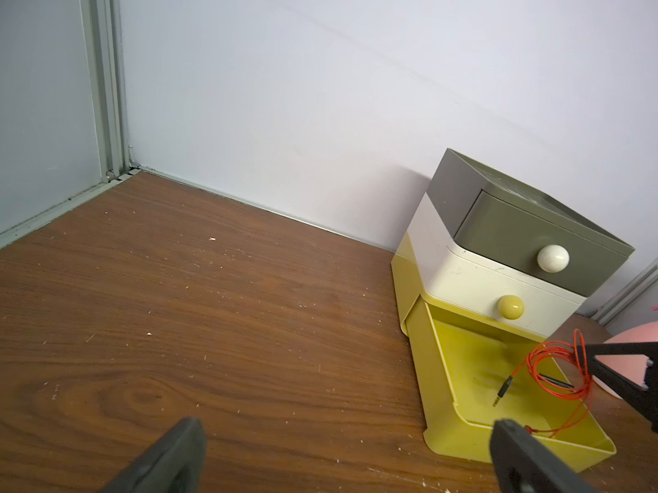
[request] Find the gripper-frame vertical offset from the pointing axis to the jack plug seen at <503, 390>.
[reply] 19.8 cm down
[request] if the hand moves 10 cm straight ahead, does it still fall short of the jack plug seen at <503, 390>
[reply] Yes
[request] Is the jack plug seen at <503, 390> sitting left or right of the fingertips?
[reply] right
